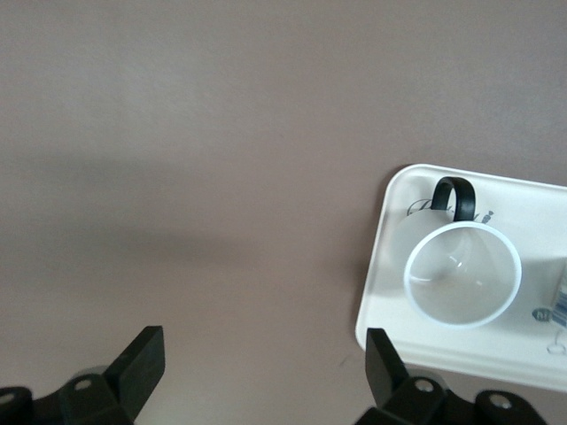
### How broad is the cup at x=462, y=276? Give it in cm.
8.8cm

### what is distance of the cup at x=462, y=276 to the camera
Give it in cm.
35.7cm

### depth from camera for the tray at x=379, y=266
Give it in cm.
36.9cm

